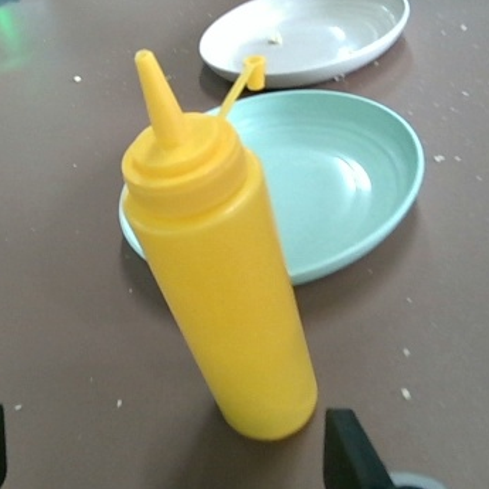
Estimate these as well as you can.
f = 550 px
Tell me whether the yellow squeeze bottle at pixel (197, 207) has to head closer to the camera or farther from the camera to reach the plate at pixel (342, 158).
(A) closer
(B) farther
(B)
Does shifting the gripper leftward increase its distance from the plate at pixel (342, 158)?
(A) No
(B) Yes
(B)
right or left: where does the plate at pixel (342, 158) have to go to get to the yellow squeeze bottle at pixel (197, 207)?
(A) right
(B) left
(B)
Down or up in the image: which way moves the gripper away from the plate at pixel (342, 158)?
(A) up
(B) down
(B)
